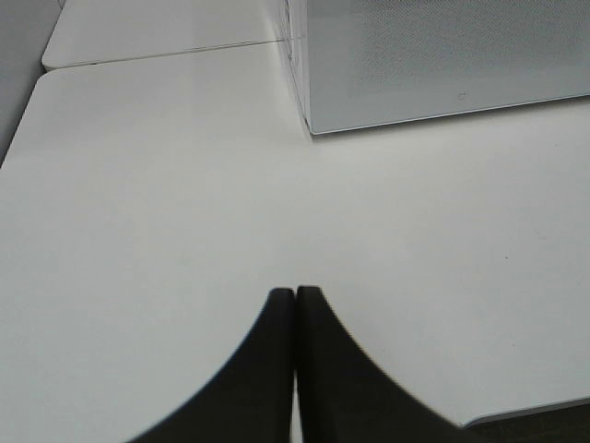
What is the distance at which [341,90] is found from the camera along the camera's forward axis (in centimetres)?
46.3

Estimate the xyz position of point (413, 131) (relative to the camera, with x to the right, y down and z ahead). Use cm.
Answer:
(13.8, -8.0, 52.3)

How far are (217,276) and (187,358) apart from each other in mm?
76

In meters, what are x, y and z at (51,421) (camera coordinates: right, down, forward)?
(-0.176, 0.160, 0.334)

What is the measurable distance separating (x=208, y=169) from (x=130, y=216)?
0.10 m

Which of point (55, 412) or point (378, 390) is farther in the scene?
point (55, 412)

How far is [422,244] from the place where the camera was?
417 mm

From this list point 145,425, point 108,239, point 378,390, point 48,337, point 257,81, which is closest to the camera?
point 378,390

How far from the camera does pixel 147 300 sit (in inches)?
15.64

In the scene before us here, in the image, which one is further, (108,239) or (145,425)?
(108,239)

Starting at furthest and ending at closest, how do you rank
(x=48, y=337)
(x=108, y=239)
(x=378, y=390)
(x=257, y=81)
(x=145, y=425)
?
(x=257, y=81), (x=108, y=239), (x=48, y=337), (x=145, y=425), (x=378, y=390)

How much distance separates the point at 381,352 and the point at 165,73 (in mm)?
489

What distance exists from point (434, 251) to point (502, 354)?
0.331 feet

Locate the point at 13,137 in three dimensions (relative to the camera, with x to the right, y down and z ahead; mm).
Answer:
(-356, -82, 584)

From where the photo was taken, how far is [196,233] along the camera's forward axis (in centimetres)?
44.4

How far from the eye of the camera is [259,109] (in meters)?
0.57

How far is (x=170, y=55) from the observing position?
67.9 cm

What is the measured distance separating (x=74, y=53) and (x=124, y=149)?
27.5 cm

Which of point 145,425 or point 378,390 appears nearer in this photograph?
point 378,390

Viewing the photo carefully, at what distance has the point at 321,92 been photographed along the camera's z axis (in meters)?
0.46

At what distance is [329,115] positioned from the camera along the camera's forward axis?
1.597 feet

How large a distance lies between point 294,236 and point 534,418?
234 mm

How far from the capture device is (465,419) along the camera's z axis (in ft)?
1.04
